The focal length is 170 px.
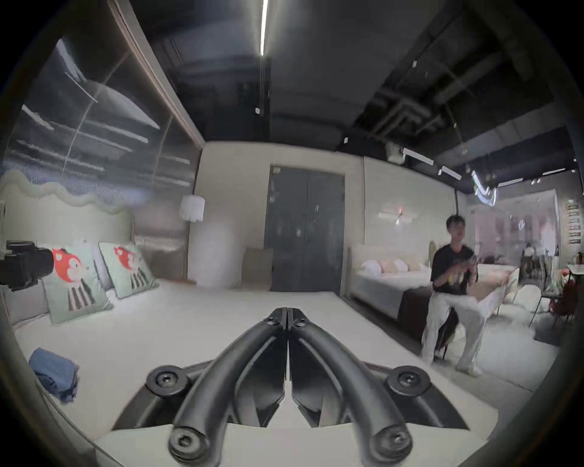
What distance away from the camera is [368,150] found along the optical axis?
3.293 metres

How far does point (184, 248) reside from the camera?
254.0cm

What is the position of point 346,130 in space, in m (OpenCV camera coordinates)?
(0.897, -1.724, 2.441)

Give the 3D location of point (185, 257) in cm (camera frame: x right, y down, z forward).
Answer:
(-180.0, 38.1, 254.1)

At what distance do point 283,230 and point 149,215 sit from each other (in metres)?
2.078

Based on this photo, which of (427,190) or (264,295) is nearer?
(264,295)

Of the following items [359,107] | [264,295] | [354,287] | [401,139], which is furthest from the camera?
[401,139]

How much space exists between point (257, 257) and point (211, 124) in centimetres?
298.2

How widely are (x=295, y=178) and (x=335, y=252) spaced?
5.013 ft

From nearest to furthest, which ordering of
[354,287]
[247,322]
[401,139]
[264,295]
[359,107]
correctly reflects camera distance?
[247,322] → [264,295] → [359,107] → [354,287] → [401,139]

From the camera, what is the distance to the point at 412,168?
3.432 metres

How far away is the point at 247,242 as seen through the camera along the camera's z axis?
2877 mm

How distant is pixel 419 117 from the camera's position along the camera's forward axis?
92.15 inches

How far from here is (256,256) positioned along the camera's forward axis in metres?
2.085

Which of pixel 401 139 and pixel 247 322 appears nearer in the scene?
pixel 247 322

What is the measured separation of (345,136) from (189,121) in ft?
8.149

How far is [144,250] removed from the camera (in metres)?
1.496

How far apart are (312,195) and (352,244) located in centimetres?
117.3

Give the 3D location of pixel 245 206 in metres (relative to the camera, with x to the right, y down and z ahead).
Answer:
(-0.800, -0.489, 2.906)

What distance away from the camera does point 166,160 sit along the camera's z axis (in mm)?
1783

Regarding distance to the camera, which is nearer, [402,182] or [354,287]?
[354,287]

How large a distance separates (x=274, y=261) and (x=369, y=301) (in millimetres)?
1662

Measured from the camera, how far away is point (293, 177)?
3.045 m
